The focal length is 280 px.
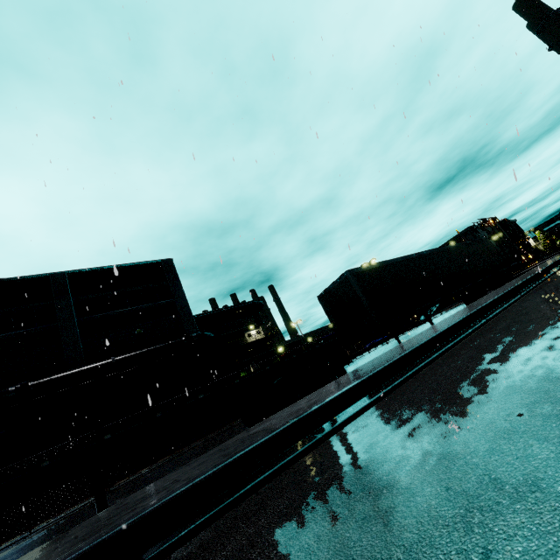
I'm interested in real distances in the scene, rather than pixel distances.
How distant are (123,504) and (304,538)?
3727mm

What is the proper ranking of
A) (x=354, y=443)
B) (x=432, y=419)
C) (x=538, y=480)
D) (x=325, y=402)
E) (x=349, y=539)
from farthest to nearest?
(x=325, y=402) > (x=354, y=443) > (x=432, y=419) > (x=349, y=539) > (x=538, y=480)

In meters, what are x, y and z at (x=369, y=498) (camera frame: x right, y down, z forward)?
(0.48, 1.16, 1.49)

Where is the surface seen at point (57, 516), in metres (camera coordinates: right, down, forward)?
(-7.23, 7.68, 9.09)

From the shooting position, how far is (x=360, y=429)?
9.34 ft

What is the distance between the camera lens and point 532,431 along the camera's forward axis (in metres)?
1.35

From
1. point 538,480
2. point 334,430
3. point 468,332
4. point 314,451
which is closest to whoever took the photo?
point 538,480

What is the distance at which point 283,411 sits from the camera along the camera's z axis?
5676mm

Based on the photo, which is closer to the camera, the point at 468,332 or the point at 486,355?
the point at 486,355

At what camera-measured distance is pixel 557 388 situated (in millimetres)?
1641

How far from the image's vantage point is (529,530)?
0.86m

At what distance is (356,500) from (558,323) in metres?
3.14

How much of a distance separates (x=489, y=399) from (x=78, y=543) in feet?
12.5

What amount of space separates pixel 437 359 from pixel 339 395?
75.7 inches

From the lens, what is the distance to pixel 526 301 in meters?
6.26

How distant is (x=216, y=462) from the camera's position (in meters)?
3.39

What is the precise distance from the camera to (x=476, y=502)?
108 cm

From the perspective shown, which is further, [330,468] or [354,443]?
[354,443]

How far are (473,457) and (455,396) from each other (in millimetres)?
1139

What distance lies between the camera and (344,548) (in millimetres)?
1197

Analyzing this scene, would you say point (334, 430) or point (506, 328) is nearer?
point (334, 430)

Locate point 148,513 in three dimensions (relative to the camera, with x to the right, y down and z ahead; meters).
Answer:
(-1.14, 2.01, 2.42)

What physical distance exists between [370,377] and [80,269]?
24576 millimetres
